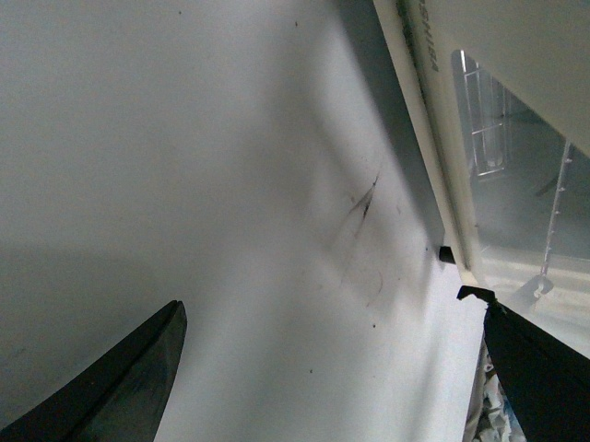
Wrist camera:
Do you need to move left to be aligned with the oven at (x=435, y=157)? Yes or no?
no

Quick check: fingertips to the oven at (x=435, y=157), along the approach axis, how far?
approx. 0.111m

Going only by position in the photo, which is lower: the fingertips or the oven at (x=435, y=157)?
the fingertips

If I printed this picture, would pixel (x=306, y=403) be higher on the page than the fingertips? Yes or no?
no

